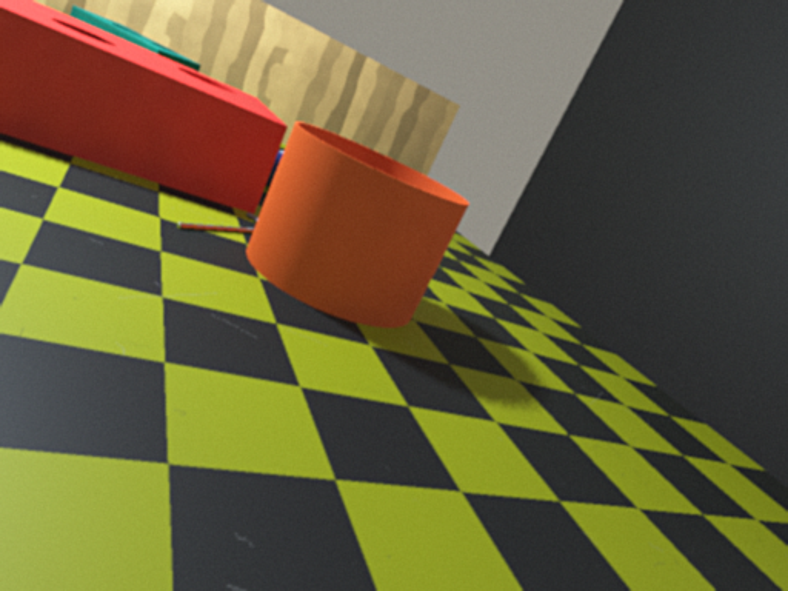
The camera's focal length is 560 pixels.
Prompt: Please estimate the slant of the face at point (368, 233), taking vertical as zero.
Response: 0 deg

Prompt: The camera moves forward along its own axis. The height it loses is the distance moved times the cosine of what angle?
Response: 74 deg

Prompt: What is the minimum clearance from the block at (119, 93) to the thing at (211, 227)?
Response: 11 millimetres

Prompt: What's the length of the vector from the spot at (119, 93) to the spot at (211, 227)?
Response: 102 millimetres

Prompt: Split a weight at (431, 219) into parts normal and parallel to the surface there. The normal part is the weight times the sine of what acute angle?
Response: 0 deg

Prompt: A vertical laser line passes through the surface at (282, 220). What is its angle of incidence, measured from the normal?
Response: 90 deg

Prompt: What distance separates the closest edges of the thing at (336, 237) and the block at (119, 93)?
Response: 46 millimetres

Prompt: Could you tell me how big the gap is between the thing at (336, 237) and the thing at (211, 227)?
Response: 7 millimetres

